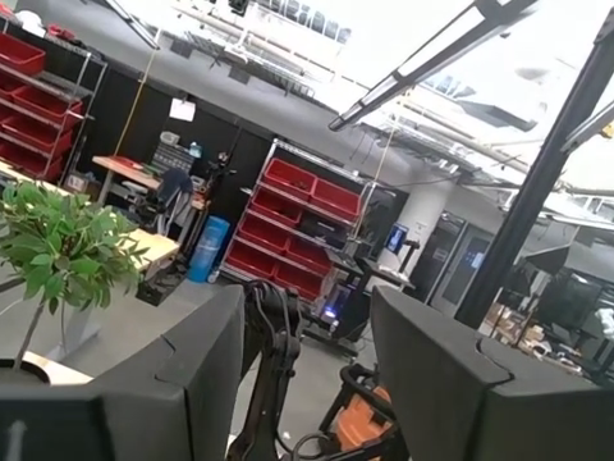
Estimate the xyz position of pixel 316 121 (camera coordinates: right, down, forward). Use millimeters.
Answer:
(107, -1345, 5139)

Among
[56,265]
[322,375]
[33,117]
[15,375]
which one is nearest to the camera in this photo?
[56,265]

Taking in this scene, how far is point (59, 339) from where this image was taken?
234.9 cm

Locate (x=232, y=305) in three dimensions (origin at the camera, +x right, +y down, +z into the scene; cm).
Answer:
(-1.6, 1.6, 8.9)

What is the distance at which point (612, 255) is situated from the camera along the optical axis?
4.865 m

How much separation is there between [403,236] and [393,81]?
186.9cm

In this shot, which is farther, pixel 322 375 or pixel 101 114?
pixel 101 114

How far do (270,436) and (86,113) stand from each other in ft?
17.007

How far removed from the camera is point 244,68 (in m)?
5.095

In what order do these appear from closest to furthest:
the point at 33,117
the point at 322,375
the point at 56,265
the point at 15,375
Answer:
the point at 56,265
the point at 15,375
the point at 322,375
the point at 33,117

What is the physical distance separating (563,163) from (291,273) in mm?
4352

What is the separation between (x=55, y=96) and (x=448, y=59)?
4.415m

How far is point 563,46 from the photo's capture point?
3.235 metres

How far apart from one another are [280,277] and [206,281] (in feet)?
2.897

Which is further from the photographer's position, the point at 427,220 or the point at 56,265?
the point at 427,220

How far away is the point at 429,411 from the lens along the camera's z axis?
77 millimetres

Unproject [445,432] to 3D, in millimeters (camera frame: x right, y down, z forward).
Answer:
(24, 34, 72)

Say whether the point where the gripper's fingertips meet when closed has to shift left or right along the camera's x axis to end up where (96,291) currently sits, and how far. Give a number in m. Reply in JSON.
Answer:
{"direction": "left", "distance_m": 0.328}

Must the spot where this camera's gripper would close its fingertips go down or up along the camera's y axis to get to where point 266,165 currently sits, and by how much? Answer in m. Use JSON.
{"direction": "up", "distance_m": 0.790}

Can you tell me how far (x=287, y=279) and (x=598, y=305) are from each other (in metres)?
3.474

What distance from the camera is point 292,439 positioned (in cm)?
264.5

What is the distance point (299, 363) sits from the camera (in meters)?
3.827

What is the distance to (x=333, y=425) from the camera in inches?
111.62

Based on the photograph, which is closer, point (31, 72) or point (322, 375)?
point (322, 375)

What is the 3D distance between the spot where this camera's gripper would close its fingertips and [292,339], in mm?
537

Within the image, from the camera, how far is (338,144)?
5158 millimetres

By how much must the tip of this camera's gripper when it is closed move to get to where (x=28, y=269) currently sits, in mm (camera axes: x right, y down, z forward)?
(-405, 37, 455)
